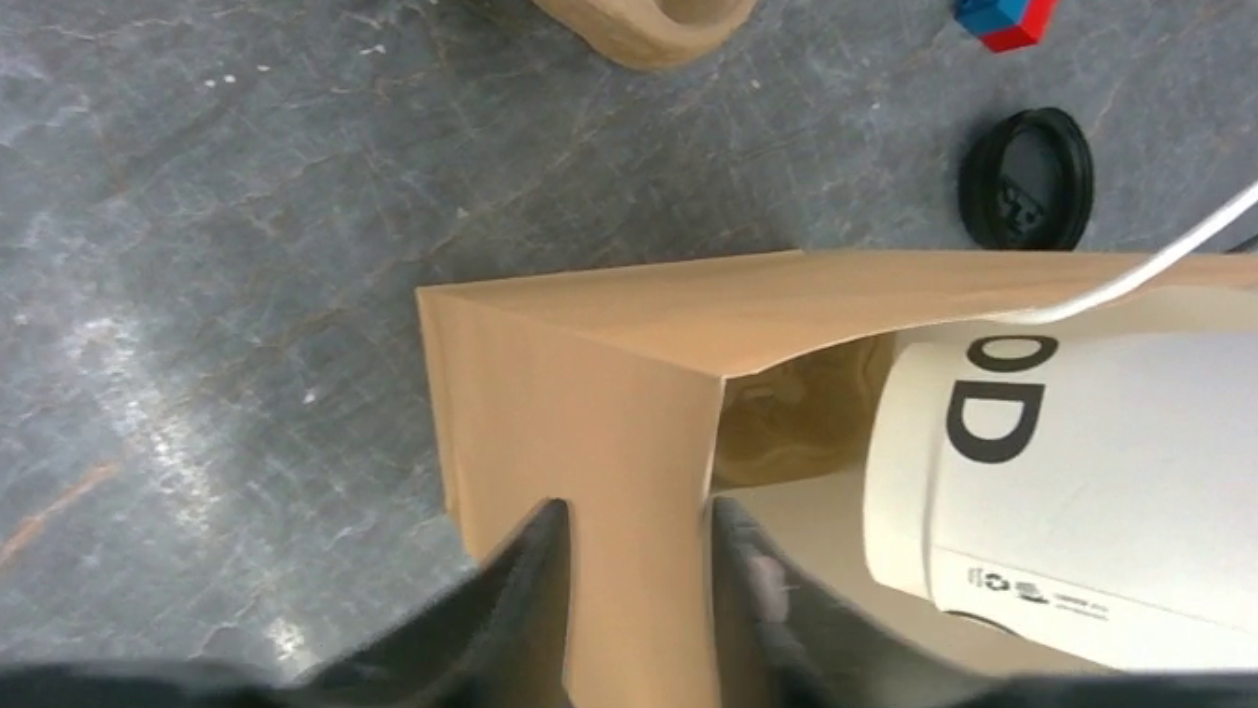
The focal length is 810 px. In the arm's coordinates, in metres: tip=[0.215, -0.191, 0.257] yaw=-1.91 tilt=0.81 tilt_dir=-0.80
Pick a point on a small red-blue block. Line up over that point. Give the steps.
Small red-blue block: at (988, 12)
Where the gripper would land: (633, 507)
Error right in the picture ~ 0.316 m
Error up in the picture ~ 0.181 m
Picture right, in the arm's axes = (cos(yaw), sin(yaw)) = (cos(-1.91), sin(-1.91)) = (-0.333, -0.943)
Picture up, in the arm's axes = (-sin(yaw), cos(yaw)) = (0.943, -0.333)
Move = error right * picture right + error up * picture up = 0.316 * (-0.333, -0.943) + 0.181 * (0.943, -0.333) = (0.065, -0.358) m
Target = tip + move = (0.215, -0.191) + (0.065, -0.358) = (0.280, -0.549) m
Distance to move = sqrt(0.065**2 + (-0.358)**2) = 0.364 m
Lined up to begin with (within 0.02 m)? 0.364 >= 0.02, so no
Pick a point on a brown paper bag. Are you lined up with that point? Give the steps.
Brown paper bag: at (584, 362)
Where the gripper would land: (633, 507)
Error right in the picture ~ 0.002 m
Error up in the picture ~ 0.024 m
Picture right, in the arm's axes = (cos(yaw), sin(yaw)) = (cos(-1.91), sin(-1.91)) = (-0.333, -0.943)
Picture up, in the arm's axes = (-sin(yaw), cos(yaw)) = (0.943, -0.333)
Move = error right * picture right + error up * picture up = 0.002 * (-0.333, -0.943) + 0.024 * (0.943, -0.333) = (0.022, -0.010) m
Target = tip + move = (0.215, -0.191) + (0.022, -0.010) = (0.237, -0.201) m
Distance to move = sqrt(0.022**2 + (-0.010)**2) = 0.024 m
Lined up (within 0.02 m)? 0.024 >= 0.02, so no
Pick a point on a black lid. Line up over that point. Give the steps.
Black lid: at (1027, 174)
Where the gripper would land: (633, 507)
Error right in the picture ~ 0.365 m
Error up in the picture ~ 0.097 m
Picture right, in the arm's axes = (cos(yaw), sin(yaw)) = (cos(-1.91), sin(-1.91)) = (-0.333, -0.943)
Picture up, in the arm's axes = (-sin(yaw), cos(yaw)) = (0.943, -0.333)
Move = error right * picture right + error up * picture up = 0.365 * (-0.333, -0.943) + 0.097 * (0.943, -0.333) = (-0.030, -0.376) m
Target = tip + move = (0.215, -0.191) + (-0.030, -0.376) = (0.185, -0.567) m
Distance to move = sqrt((-0.030)**2 + (-0.376)**2) = 0.377 m
Lined up to begin with (within 0.02 m)? 0.377 >= 0.02, so no
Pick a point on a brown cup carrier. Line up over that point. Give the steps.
Brown cup carrier: at (655, 12)
Where the gripper would land: (633, 507)
Error right in the picture ~ 0.082 m
Error up in the picture ~ 0.139 m
Picture right, in the arm's axes = (cos(yaw), sin(yaw)) = (cos(-1.91), sin(-1.91)) = (-0.333, -0.943)
Picture up, in the arm's axes = (-sin(yaw), cos(yaw)) = (0.943, -0.333)
Move = error right * picture right + error up * picture up = 0.082 * (-0.333, -0.943) + 0.139 * (0.943, -0.333) = (0.104, -0.124) m
Target = tip + move = (0.215, -0.191) + (0.104, -0.124) = (0.319, -0.315) m
Distance to move = sqrt(0.104**2 + (-0.124)**2) = 0.162 m
Lined up to begin with (within 0.02 m)? 0.162 >= 0.02, so no
